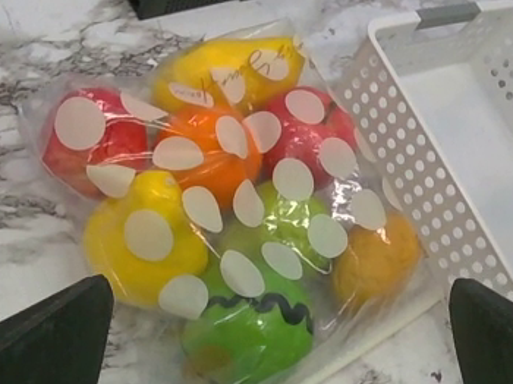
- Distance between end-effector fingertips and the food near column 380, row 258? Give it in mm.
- 248 mm.
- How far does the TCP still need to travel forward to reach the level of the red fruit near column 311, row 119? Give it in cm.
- 22.6 cm.
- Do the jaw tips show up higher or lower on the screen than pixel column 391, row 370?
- Higher.
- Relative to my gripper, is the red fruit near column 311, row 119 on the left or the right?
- Right.
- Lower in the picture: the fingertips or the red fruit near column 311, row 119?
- The fingertips.
